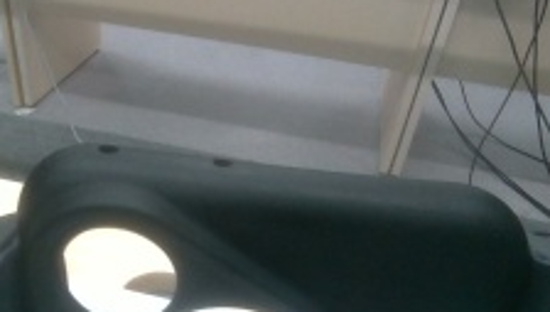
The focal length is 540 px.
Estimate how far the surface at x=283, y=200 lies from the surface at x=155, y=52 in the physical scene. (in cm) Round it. The distance is about 217cm.
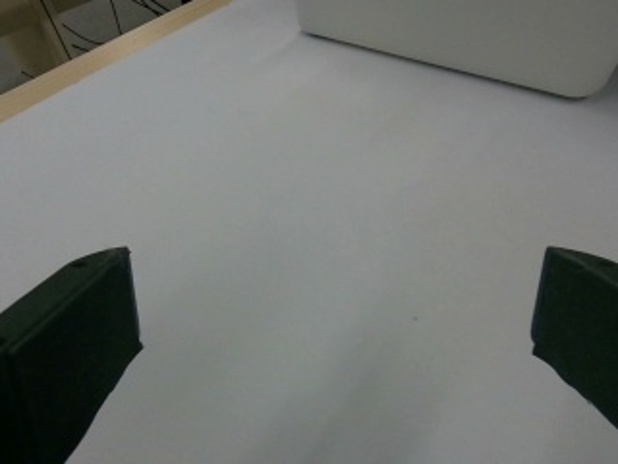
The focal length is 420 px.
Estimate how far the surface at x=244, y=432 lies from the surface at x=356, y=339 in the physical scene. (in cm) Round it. The distance is about 6cm.
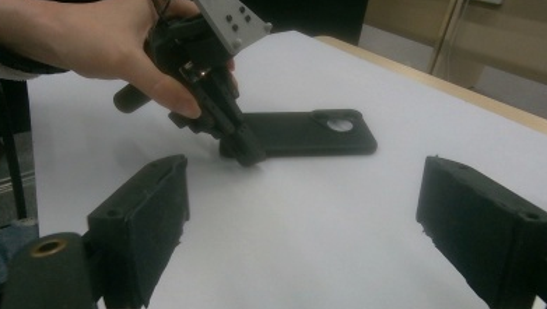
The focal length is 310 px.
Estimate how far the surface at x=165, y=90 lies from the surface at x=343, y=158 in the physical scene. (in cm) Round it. The distance is about 19cm.
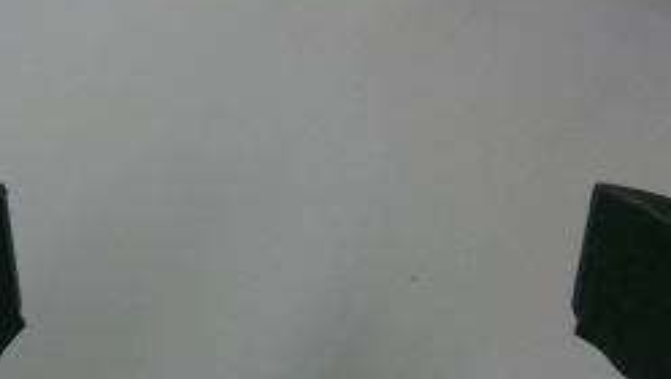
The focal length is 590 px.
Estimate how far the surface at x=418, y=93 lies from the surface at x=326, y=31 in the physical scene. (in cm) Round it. The distance is about 6cm.
